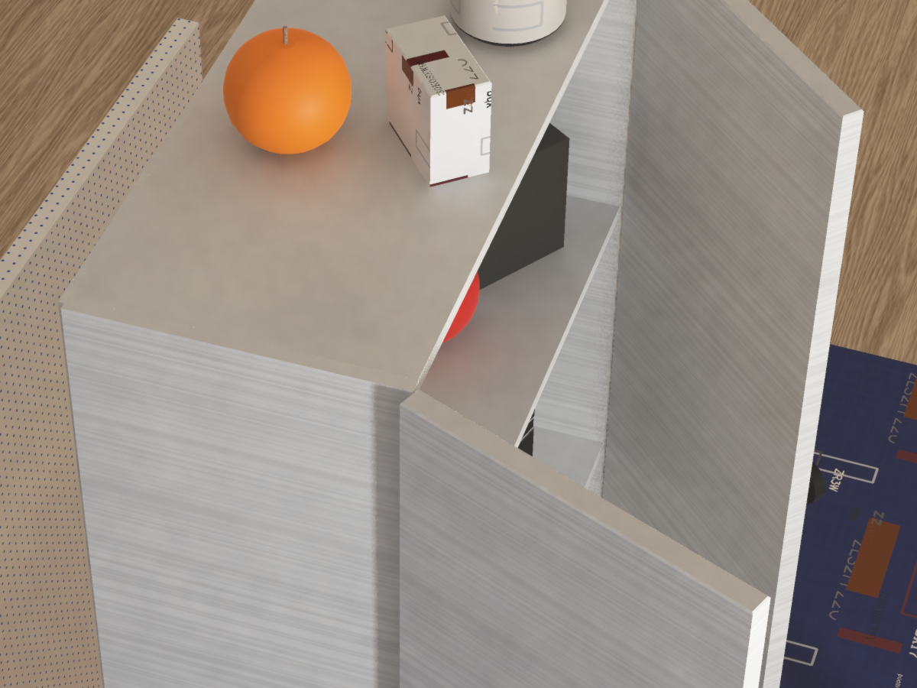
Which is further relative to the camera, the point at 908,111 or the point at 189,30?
the point at 908,111

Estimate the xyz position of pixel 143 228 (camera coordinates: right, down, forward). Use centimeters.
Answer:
(-16.3, -6.0, 139.9)

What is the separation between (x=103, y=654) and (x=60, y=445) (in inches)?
29.37

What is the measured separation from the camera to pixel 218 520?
4.662 feet

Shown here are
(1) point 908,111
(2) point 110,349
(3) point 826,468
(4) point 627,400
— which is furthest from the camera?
(1) point 908,111

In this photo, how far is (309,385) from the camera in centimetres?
133.1

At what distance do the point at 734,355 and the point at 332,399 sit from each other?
0.422 m

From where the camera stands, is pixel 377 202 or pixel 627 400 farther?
pixel 627 400

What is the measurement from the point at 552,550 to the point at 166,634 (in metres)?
0.303

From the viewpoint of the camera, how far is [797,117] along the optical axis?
1.519 metres

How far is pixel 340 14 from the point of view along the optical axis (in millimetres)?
1538

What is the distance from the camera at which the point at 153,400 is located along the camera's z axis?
137.5 centimetres

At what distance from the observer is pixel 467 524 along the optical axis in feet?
4.341

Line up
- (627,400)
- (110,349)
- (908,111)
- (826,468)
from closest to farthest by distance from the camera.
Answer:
(110,349) < (627,400) < (826,468) < (908,111)

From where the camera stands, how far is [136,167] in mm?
2272

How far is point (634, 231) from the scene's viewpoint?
5.755ft

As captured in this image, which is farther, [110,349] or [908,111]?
[908,111]

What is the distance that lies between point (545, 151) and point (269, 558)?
1.171 ft

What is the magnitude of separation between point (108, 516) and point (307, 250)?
0.617 feet

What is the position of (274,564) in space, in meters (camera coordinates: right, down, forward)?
(-0.097, 0.117, 1.430)

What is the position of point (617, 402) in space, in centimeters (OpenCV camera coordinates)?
(11.0, 4.0, 186.5)

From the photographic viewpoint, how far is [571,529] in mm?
1268

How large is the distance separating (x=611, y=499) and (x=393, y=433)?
0.613 meters
